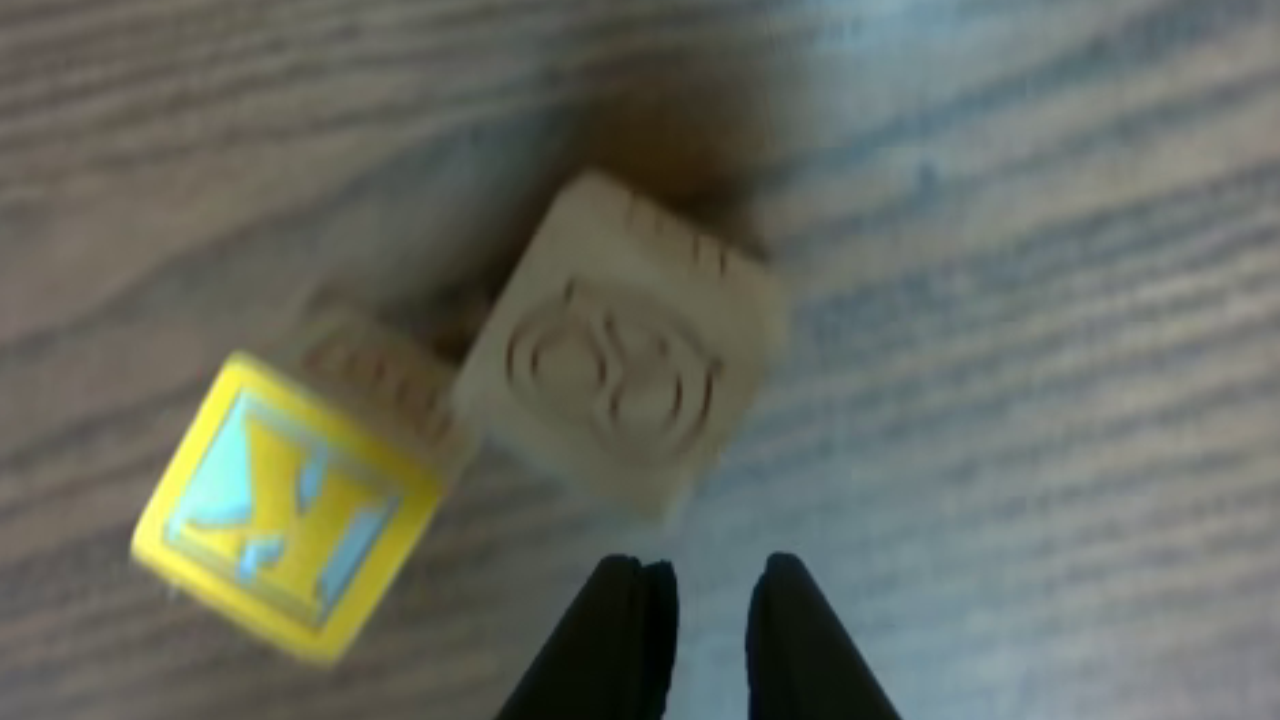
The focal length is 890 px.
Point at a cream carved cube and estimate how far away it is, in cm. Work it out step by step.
Location: (626, 347)
Opposite edges: (510, 284), (742, 417)
Size in the image = √((742 - 510)² + (417 - 284)²) = 267 px
Physical size ≈ 3.0 cm
Depth = focal length × physical size / size in the image = 890 × 3.0 / 267 = 10.0 cm
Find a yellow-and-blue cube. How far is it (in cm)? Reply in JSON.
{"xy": [290, 505], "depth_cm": 10.5}
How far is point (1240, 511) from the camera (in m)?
0.13
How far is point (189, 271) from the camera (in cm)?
13.1
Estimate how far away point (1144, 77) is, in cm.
12.0
